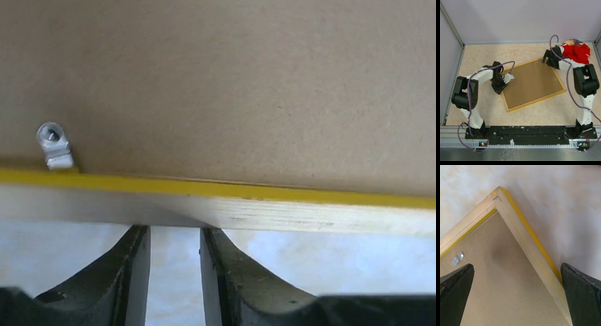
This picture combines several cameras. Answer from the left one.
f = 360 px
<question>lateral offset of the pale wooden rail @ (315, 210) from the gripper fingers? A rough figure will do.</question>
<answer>6 cm right, roughly.</answer>
